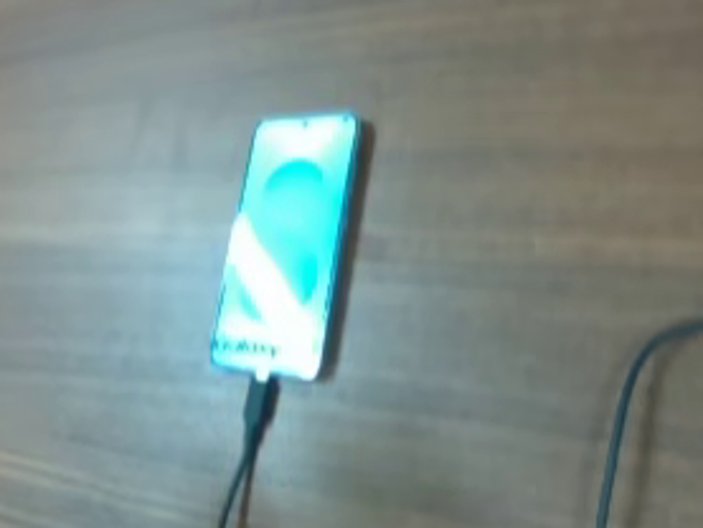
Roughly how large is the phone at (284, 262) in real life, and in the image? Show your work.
Physical size ≈ 14.8 cm
Edge pixels: (266, 375), (309, 115)
Apparent size = sqrt((309 - 266)^2 + (375 - 115)^2) = 264 px
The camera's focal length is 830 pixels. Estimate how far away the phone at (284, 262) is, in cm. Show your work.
Depth = focal length * physical size / apparent size = 830 * 14.8 / 264 = 46.5 cm
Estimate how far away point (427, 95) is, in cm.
44.6
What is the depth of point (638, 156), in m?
0.39
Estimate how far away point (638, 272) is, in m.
0.37
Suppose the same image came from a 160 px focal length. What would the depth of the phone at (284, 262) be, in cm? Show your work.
Depth = focal length * physical size / apparent size = 160 * 14.8 / 264 = 9.0 cm
